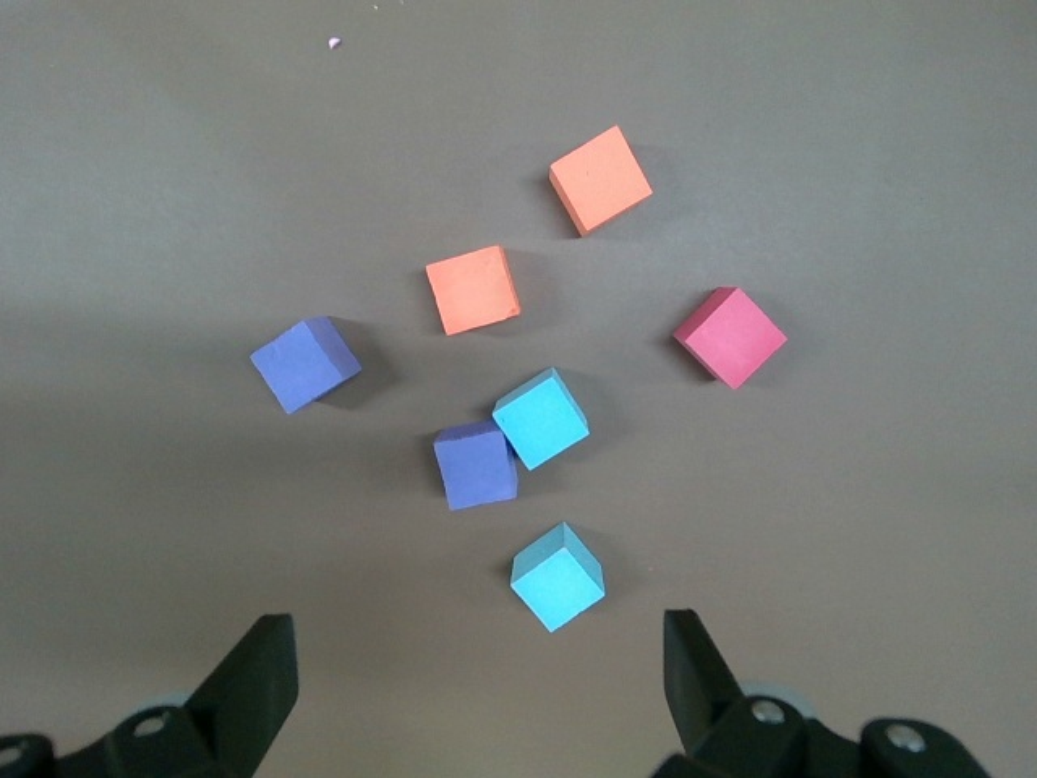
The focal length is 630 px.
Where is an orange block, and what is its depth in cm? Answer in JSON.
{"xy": [600, 182], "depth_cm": 48.5}
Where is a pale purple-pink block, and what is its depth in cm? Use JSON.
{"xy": [729, 333], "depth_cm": 50.1}
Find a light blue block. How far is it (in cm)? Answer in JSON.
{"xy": [556, 574], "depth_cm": 54.7}
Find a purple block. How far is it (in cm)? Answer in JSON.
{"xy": [308, 360], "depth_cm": 52.1}
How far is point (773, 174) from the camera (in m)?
0.535
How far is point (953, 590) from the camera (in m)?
0.591
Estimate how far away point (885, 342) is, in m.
0.555
